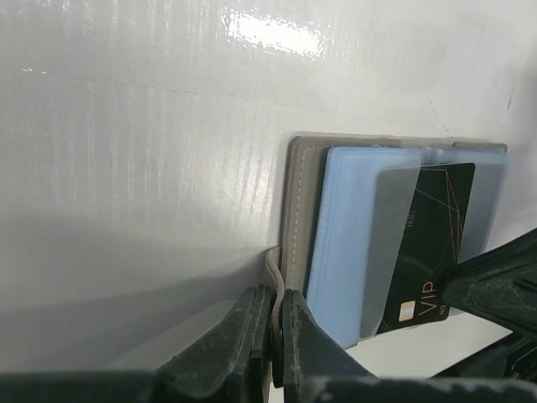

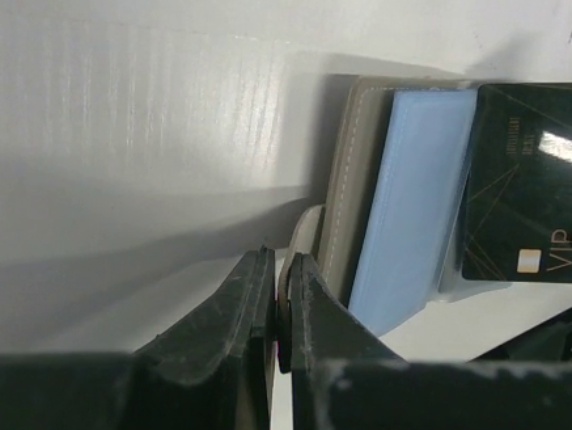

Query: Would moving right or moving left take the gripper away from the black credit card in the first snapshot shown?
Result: Left.
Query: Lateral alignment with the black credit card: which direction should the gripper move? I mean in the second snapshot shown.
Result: Right.
